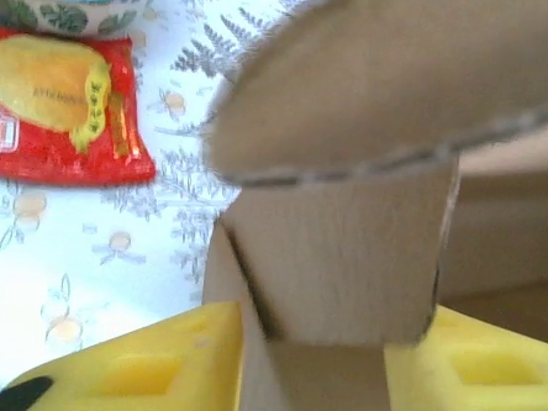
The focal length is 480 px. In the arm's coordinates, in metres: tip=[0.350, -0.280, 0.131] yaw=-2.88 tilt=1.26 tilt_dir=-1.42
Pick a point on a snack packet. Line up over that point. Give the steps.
Snack packet: pixel (54, 103)
Where the gripper would land: below the picture
Gap right in the picture ≈ -0.098 m
Gap up in the picture ≈ 0.132 m
Picture right, in the arm's axes = (cos(yaw), sin(yaw)) = (cos(-2.88), sin(-2.88)) = (-0.966, -0.259)
Picture up, in the arm's axes = (-sin(yaw), cos(yaw)) = (0.259, -0.966)
Move = gap right * picture right + gap up * picture up = -0.098 * (-0.966, -0.259) + 0.132 * (0.259, -0.966) = (0.129, -0.102) m
New position = tip + move = (0.350, -0.280) + (0.129, -0.102) = (0.479, -0.382) m
Length of the move = sqrt(0.129^2 + (-0.102)^2) = 0.164 m
Lined up to begin with (within 0.02 m)? 0.164 >= 0.02, so no
